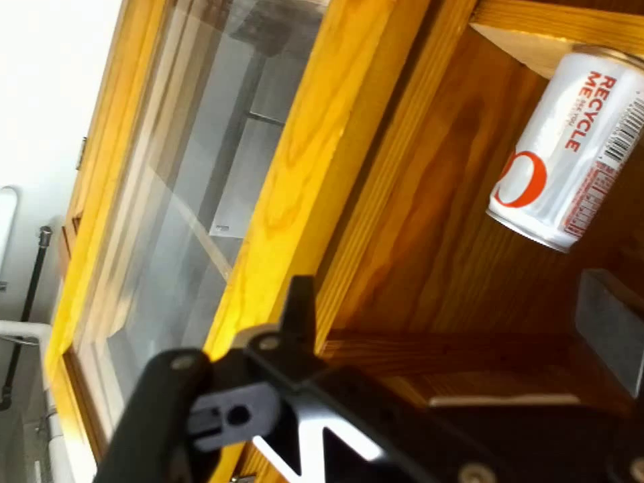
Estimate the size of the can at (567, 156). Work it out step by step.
True size ~ 11.1 cm
Edge pixels: (523, 234), (626, 53)
Size in the image = sqrt((626 - 523)**2 + (234 - 53)**2) = 208 px
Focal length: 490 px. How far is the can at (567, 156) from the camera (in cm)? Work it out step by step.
Distance = focal length * true size / size in the image = 490 * 11.1 / 208 = 26.1 cm
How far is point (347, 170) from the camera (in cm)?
32.8
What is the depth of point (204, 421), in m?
0.11
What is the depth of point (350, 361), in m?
0.43
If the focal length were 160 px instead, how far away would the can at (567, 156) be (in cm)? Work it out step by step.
Distance = focal length * true size / size in the image = 160 * 11.1 / 208 = 8.5 cm
